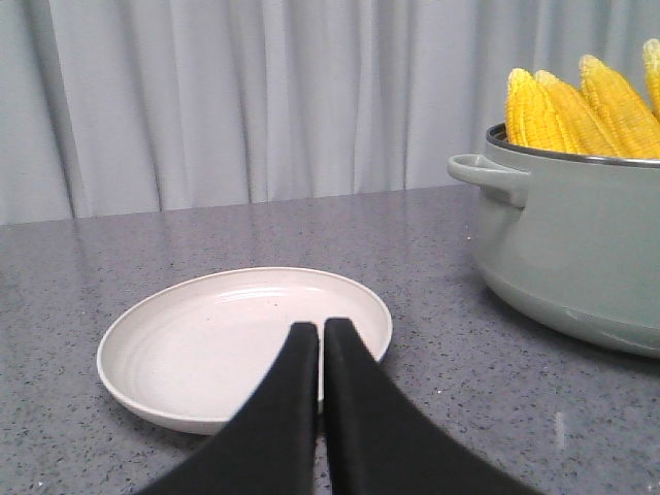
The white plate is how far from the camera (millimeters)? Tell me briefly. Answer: From where the picture was taken, the white plate is about 363 millimetres away.
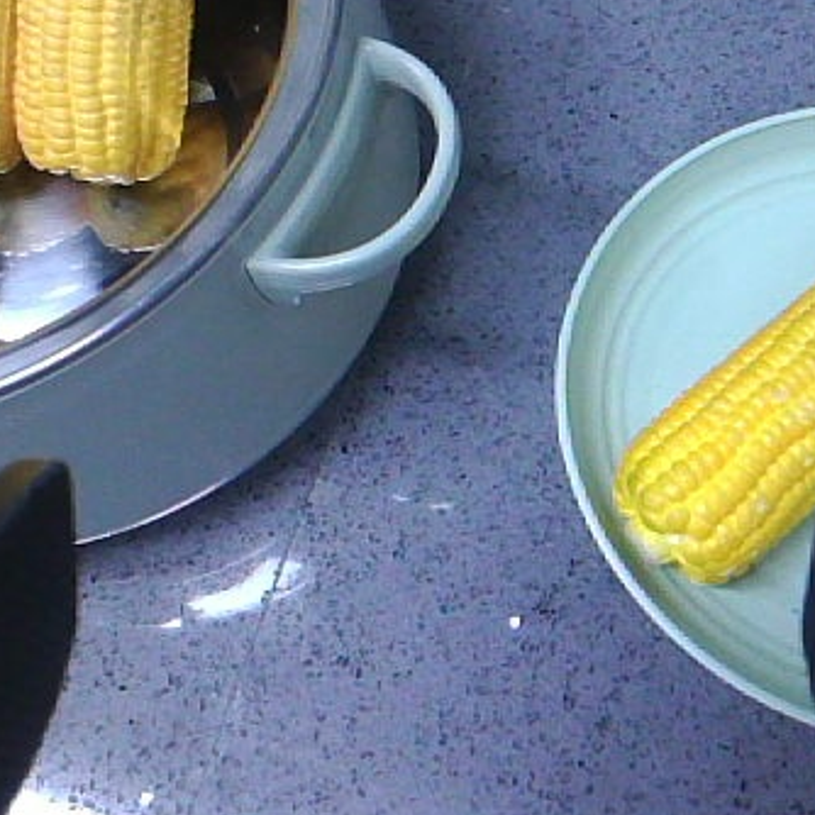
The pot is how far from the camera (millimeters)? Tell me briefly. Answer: From where the picture was taken, the pot is about 311 millimetres away.
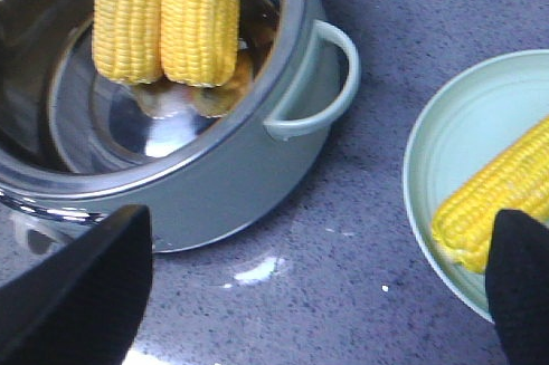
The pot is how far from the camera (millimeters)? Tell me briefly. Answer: From where the picture was taken, the pot is about 398 millimetres away.
